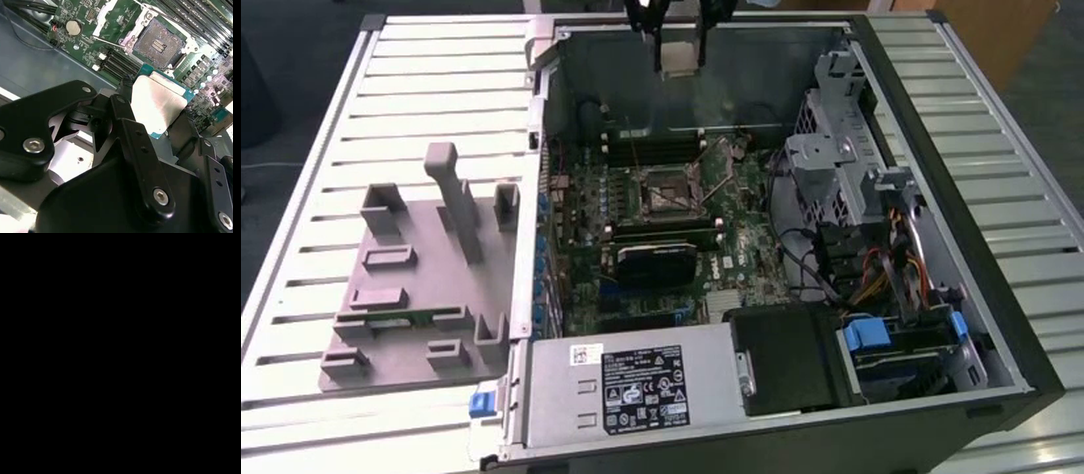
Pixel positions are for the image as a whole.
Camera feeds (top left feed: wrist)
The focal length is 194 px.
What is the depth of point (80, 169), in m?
0.414
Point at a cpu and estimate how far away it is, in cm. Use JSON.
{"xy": [158, 104], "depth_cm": 14.5}
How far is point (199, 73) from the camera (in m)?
0.301
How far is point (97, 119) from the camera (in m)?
0.106
